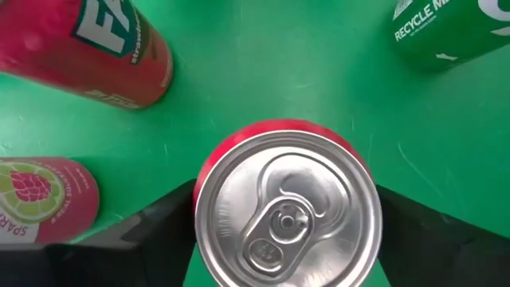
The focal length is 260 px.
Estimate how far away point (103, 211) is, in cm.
20.0
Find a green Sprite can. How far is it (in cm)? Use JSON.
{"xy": [449, 31], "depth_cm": 14.3}
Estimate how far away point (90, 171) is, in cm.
20.1
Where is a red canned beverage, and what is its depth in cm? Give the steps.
Location: (289, 214)
Edge pixels: (194, 203), (379, 203)
Size in the image = 379 - 194 = 185 px
Actual size: about 5.8 cm
Depth = focal length * actual size / size in the image = 260 * 5.8 / 185 = 8.2 cm
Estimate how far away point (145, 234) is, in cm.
6.1
